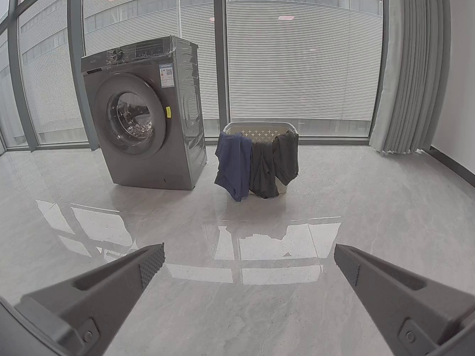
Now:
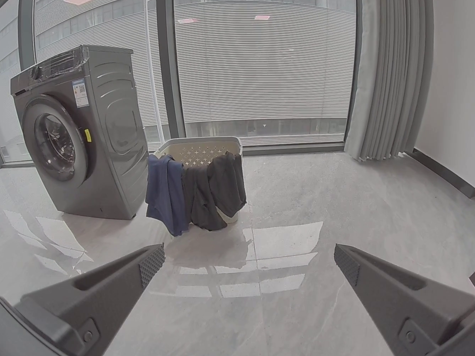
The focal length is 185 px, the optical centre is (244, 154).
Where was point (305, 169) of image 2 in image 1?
[336, 157]
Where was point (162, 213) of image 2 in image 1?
[230, 179]
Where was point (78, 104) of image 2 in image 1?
[163, 85]
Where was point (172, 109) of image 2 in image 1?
[223, 99]
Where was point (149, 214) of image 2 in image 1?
[216, 180]
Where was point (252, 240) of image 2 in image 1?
[300, 206]
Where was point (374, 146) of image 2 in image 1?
[396, 141]
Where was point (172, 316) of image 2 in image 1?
[243, 261]
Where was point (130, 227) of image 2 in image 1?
[192, 196]
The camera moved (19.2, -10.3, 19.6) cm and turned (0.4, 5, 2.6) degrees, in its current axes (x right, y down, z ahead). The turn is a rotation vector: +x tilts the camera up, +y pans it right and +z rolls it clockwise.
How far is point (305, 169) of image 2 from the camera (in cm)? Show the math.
Same point in image 1: (336, 157)
Lens distortion: too large to triangulate
Estimated depth: about 127.9 cm
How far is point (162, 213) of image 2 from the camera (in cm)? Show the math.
Same point in image 1: (230, 179)
Lens distortion: too large to triangulate
Estimated depth: about 68.5 cm
